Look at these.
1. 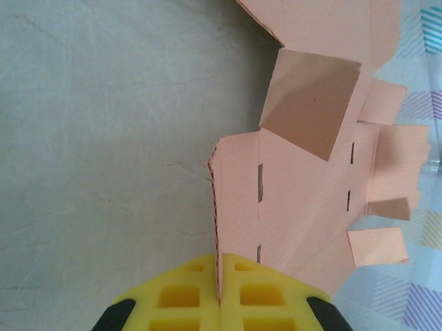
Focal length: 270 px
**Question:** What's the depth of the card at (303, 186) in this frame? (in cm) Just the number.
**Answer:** 19

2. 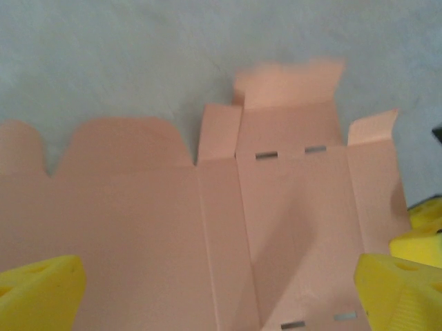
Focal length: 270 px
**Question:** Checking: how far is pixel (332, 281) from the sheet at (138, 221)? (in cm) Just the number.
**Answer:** 19

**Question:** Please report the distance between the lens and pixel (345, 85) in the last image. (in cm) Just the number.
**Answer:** 33

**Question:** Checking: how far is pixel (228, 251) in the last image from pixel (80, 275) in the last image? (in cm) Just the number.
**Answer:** 15

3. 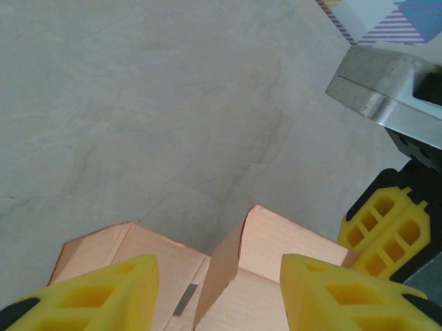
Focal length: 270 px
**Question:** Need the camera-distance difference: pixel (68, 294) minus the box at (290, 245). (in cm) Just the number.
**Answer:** -6

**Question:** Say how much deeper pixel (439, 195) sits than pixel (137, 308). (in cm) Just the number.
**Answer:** 4

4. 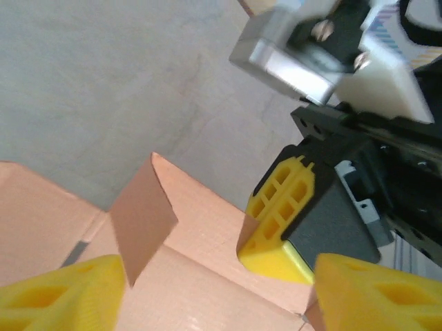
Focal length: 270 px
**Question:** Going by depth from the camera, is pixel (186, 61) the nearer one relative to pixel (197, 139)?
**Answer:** nope

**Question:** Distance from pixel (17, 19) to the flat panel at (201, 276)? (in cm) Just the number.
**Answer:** 25

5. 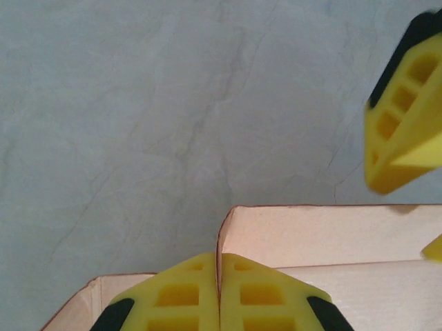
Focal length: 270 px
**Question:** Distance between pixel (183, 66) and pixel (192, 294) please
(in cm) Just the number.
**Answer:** 20

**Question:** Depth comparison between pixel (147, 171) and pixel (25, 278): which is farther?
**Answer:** pixel (147, 171)

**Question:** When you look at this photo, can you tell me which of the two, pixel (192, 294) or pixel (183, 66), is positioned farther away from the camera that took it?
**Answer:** pixel (183, 66)

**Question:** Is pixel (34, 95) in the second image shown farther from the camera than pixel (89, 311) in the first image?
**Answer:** yep

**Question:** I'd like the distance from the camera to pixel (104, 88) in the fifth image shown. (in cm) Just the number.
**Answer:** 20

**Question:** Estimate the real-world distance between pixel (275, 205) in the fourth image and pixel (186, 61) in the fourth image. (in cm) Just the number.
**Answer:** 27

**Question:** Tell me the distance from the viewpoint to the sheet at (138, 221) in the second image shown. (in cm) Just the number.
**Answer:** 19

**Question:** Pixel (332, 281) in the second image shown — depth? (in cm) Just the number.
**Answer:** 26

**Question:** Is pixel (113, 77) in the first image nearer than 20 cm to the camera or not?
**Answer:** yep

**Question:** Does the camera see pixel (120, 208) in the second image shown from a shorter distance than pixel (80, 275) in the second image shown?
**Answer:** nope

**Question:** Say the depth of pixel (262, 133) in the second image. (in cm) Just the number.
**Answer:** 26

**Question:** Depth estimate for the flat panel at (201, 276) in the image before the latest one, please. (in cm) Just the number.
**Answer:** 15

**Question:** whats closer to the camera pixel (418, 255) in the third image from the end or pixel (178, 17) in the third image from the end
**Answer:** pixel (418, 255) in the third image from the end

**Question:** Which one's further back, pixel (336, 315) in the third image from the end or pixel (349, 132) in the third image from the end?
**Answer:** pixel (349, 132) in the third image from the end

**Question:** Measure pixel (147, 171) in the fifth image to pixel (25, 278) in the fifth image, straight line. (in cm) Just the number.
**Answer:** 9

